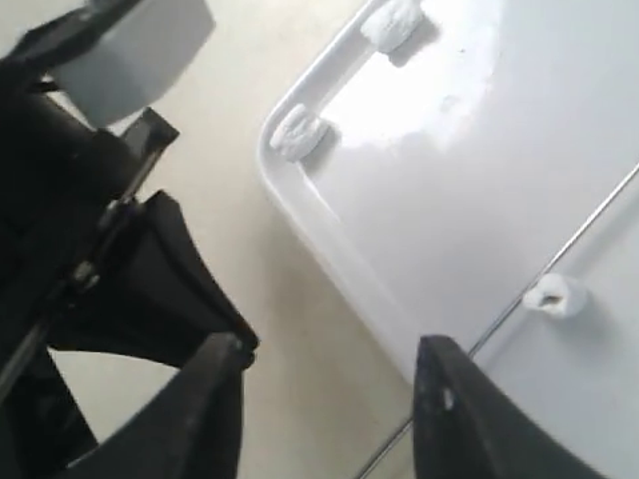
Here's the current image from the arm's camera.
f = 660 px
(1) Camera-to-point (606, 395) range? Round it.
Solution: ~0.25m
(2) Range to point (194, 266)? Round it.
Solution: ~0.23m
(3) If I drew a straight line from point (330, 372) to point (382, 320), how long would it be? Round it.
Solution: ~0.04m
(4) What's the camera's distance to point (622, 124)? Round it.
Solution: ~0.26m
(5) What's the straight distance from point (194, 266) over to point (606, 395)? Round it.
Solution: ~0.16m
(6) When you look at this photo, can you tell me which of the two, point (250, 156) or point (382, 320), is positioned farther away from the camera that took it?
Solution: point (250, 156)
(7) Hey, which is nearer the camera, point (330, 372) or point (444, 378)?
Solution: point (444, 378)
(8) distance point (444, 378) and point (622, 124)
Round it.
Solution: ~0.20m
